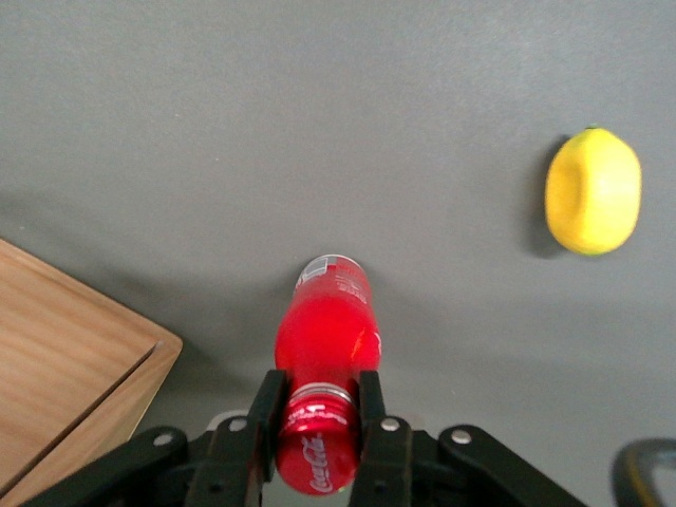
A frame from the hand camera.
The vector from the bottle at x=322, y=327 to the yellow lemon at x=594, y=191 has a length of 20.2 cm.
The depth of the yellow lemon is 25.7 cm.
The longest side of the yellow lemon is approximately 8.7 cm.
